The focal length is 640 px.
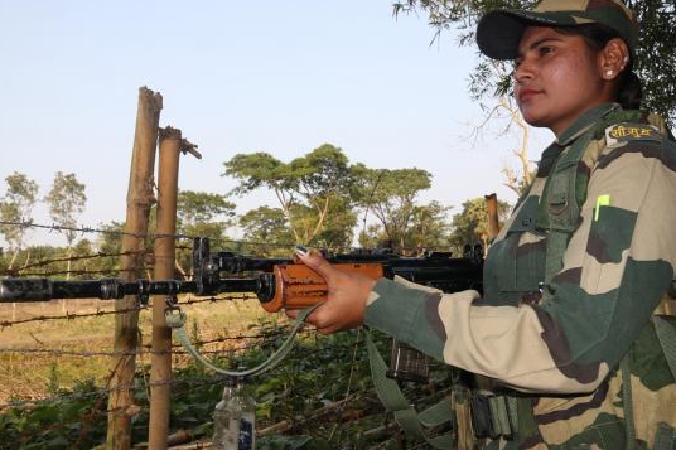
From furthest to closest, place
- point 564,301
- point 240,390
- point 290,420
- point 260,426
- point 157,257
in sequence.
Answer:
point 260,426
point 290,420
point 157,257
point 240,390
point 564,301

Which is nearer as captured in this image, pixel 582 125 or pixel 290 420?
pixel 582 125

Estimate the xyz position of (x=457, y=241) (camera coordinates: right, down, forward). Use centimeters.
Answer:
(885, 121, 4770)

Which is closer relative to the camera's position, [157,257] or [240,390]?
[240,390]

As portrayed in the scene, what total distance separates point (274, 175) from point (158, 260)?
44.1 m

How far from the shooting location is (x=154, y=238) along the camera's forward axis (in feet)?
10.8

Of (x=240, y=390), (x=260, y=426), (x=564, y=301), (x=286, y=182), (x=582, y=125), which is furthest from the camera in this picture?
(x=286, y=182)

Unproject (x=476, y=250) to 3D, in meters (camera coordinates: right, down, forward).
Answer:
(0.55, 0.10, 2.58)

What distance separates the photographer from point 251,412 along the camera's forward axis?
8.89 feet

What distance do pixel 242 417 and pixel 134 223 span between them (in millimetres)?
1235

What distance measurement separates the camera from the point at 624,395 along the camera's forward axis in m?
1.63

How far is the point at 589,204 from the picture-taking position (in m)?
1.54

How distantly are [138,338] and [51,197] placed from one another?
58.0 meters

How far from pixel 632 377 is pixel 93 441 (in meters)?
5.44

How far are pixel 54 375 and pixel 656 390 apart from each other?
7523 millimetres

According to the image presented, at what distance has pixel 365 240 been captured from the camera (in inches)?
144

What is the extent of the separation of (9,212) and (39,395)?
1931 inches

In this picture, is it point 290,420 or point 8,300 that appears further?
point 290,420

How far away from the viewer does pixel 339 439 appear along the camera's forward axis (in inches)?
181

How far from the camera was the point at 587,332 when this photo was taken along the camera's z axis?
1388 mm

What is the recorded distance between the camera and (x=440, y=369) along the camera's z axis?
17.2 ft

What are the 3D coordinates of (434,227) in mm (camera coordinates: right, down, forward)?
(8106, 209, 53965)

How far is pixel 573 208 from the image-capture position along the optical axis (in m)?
1.59
